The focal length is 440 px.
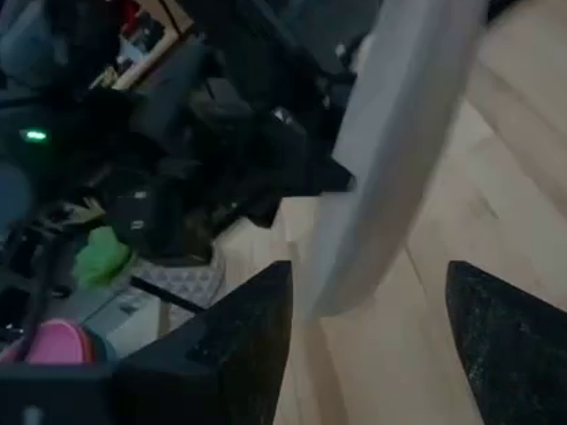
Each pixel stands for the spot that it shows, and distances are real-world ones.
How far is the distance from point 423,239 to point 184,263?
9.49 inches

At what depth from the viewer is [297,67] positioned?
0.573 metres

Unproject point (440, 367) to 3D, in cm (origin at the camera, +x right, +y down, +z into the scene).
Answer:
(12.9, 12.7, 34.9)

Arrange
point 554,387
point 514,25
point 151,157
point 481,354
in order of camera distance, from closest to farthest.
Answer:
point 554,387
point 481,354
point 151,157
point 514,25

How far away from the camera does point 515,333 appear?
2.75 inches

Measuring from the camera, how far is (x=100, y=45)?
31.3cm

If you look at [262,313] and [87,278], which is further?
[87,278]

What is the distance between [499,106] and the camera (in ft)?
1.468

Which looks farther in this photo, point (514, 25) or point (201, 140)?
point (514, 25)

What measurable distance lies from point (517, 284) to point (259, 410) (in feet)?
1.076

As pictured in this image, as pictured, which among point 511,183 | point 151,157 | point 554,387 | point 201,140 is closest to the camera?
point 554,387

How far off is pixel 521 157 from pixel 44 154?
0.384 metres

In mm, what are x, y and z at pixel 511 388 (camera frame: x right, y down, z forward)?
(40, 31, 72)

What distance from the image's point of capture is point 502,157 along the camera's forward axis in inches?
16.20

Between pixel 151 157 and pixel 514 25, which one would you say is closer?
pixel 151 157

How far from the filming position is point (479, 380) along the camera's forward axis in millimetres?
85

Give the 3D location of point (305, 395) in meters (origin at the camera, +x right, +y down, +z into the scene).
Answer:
(0.023, 0.178, 0.430)

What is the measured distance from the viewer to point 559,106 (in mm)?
393

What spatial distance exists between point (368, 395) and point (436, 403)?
0.066m

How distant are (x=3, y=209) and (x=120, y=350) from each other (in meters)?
0.185

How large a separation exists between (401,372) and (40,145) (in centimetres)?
31.4

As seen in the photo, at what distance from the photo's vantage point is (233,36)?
528 mm

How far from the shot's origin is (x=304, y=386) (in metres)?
0.437
